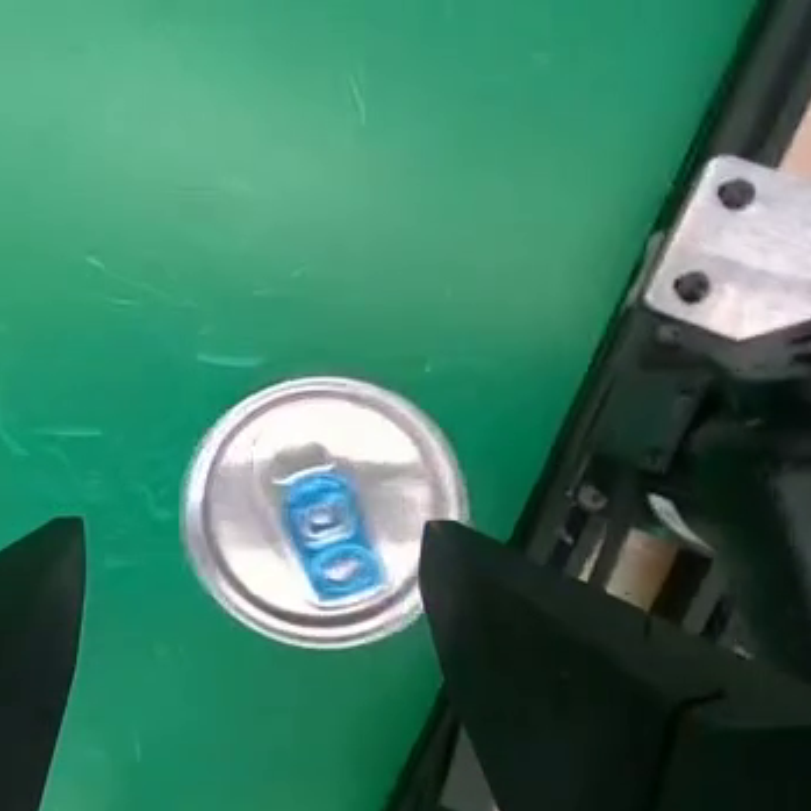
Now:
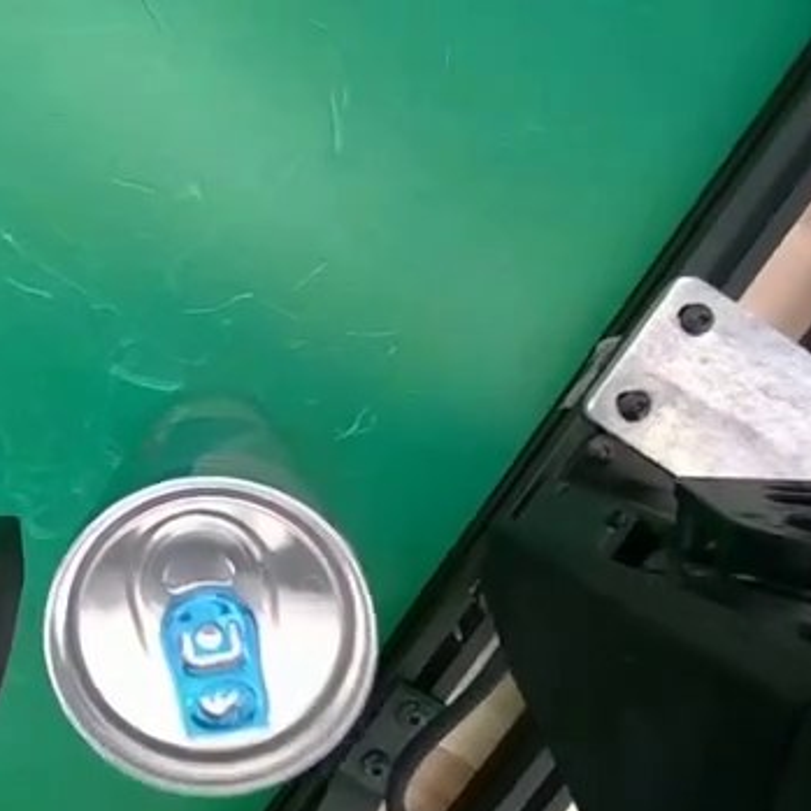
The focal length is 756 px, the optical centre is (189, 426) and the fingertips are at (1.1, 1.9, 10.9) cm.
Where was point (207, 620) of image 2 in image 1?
[316, 499]
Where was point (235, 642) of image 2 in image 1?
[344, 515]
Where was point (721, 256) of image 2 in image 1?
[751, 130]
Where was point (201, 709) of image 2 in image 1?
[325, 578]
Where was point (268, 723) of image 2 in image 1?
[385, 580]
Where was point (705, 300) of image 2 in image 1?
[742, 175]
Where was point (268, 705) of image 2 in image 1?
[382, 566]
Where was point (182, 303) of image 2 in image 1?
[250, 286]
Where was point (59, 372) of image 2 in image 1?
[154, 368]
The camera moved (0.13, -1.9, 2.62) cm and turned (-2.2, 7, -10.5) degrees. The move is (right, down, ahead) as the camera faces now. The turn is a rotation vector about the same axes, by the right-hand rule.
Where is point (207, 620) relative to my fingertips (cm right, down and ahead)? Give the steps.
Same point in image 1: (316, 499)
Lens distortion: small
Corrected for the turn = (316, 499) rotated by (2.2, -7, 10.5) degrees = (210, 482)
Disparity in y = 482 − 620 = -138 px
Pixels from centre = 482 − 426 = 56 px
Depth = (focal length × move down − pixels from centre × move ahead) ÷ disparity = (756 × (-1.9) − 56 × 2.62) ÷ (-138) = (-1436.4 − 146.72) ÷ (-138) = -1583.12 ÷ (-138) = 11.5 cm
Right of the camera = (x − centre x) × depth ÷ focal length = (207 − 189) × 11.5 ÷ 756 = 0.3 cm
Down from the camera = (y − centre y) × depth ÷ focal length = (620 − 426) × 11.5 ÷ 756 = 3.0 cm
Offset = (right, down, depth) − fingertips = (0.3, 3.0, 11.5) − (1.1, 1.9, 10.9) = (-0.8, 1.1, 0.6) cm
Would closing now pinch that exact spot? maybe
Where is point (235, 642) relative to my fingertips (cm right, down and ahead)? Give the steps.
Same point in image 1: (344, 515)
Lens distortion: small
Corrected for the turn = (344, 515) rotated by (2.2, -7, 10.5) degrees = (234, 502)
Disparity in y = 502 − 642 = -140 px
Pixels from centre = 502 − 426 = 76 px
Depth = (focal length × move down − pixels from centre × move ahead) ÷ disparity = (756 × (-1.9) − 76 × 2.62) ÷ (-140) = (-1436.4 − 199.12) ÷ (-140) = -1635.52 ÷ (-140) = 11.7 cm
Right of the camera = (x − centre x) × depth ÷ focal length = (235 − 189) × 11.7 ÷ 756 = 0.7 cm
Down from the camera = (y − centre y) × depth ÷ focal length = (642 − 426) × 11.7 ÷ 756 = 3.3 cm
Offset = (right, down, depth) − fingertips = (0.7, 3.3, 11.7) − (1.1, 1.9, 10.9) = (-0.4, 1.4, 0.8) cm
Would closing now pinch that exact spot? maybe
